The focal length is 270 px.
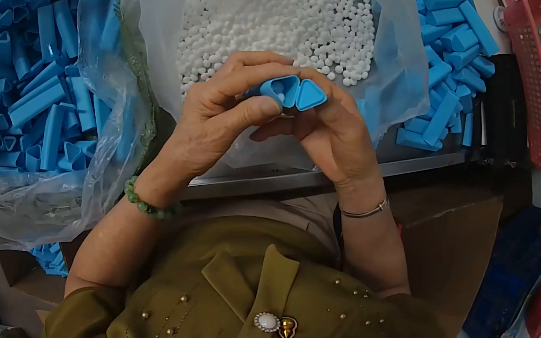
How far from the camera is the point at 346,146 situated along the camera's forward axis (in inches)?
8.72

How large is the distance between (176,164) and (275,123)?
105mm

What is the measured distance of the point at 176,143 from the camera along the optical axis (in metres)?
0.214

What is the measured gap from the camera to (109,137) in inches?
9.07

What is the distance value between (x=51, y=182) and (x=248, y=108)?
0.257m

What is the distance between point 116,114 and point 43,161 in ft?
0.480

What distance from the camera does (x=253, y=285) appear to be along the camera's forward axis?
0.688 feet

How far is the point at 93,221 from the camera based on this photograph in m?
0.274

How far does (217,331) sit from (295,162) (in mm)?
247

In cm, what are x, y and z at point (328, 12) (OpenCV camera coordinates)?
(8.7, -21.3, 31.6)

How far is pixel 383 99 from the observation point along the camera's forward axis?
0.309 m

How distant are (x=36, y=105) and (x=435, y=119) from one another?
0.572 meters

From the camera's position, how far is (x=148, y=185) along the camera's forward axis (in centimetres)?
22.6

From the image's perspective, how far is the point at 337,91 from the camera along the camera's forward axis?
0.227m

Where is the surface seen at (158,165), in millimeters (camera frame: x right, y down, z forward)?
(-99, -3, 222)

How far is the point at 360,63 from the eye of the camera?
33.9cm

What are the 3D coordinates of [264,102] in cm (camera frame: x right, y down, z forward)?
(-0.4, -5.3, 20.7)

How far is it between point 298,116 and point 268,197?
17.9cm
